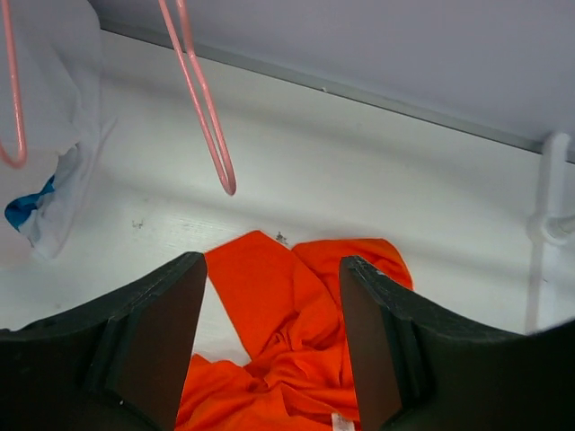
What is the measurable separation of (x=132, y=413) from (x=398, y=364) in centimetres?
6.3

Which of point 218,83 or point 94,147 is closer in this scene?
point 94,147

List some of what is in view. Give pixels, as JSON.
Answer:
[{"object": "hanger", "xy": [230, 187]}]

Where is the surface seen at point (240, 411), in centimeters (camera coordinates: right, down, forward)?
(-4.8, 21.0, 38.3)

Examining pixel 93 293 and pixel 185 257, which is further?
pixel 93 293

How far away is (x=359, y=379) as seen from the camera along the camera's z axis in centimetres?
11.5

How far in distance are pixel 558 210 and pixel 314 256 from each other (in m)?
0.42

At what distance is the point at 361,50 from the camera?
527 millimetres

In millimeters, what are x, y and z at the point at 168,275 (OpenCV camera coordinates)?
(-37, 17, 112)

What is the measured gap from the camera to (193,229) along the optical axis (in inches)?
19.28

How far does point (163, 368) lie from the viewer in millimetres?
101

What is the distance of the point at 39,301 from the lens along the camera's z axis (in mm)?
435

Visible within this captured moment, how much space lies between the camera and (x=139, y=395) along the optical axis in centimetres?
8.5

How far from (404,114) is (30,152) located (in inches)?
21.19

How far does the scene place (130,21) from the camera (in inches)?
21.91

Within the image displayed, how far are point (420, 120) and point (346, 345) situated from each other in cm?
39.9

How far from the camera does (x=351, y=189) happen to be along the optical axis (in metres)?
0.55

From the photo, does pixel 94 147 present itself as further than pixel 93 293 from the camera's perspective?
Yes
